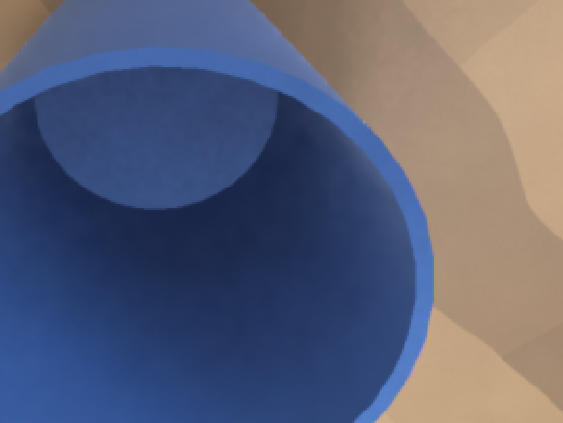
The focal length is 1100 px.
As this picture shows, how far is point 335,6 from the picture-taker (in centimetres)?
25.4

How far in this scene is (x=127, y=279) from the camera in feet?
0.81

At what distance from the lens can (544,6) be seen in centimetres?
25.9

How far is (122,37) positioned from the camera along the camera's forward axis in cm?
16.8

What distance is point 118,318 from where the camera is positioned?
9.26 inches

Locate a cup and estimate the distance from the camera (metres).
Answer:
[160,256], 0.254 metres

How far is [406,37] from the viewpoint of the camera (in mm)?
259
